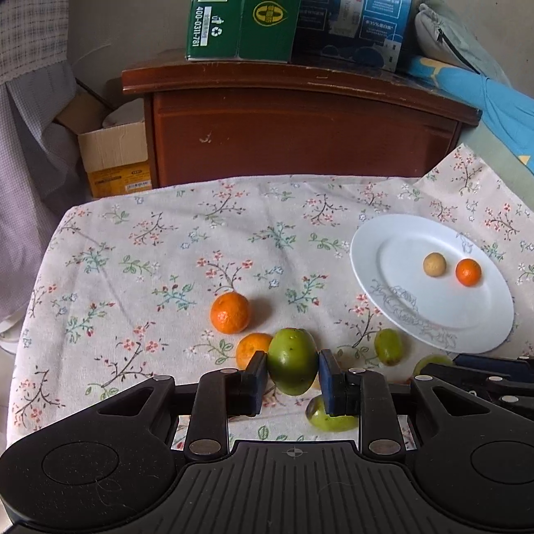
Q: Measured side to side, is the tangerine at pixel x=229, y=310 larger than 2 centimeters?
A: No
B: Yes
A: B
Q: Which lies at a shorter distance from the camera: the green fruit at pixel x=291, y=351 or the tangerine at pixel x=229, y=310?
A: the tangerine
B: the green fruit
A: B
